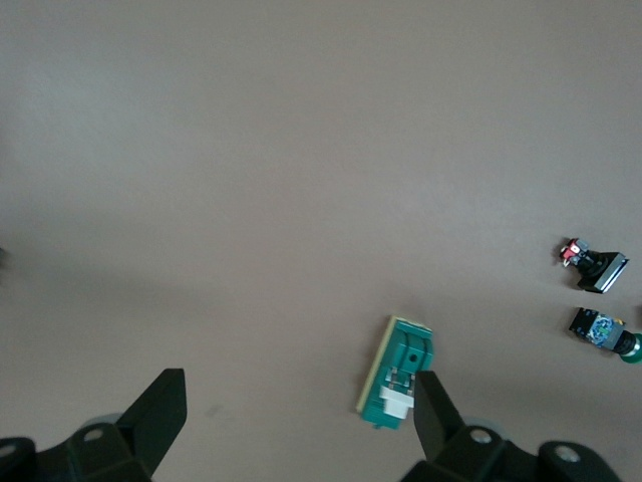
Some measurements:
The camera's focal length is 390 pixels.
pixel column 355, row 432 distance from viewpoint: 46.4cm
pixel column 169, row 437 distance from viewpoint: 13.7cm
pixel column 409, row 74 distance from viewpoint: 43.6cm
pixel column 203, row 333 distance from viewpoint: 43.6cm
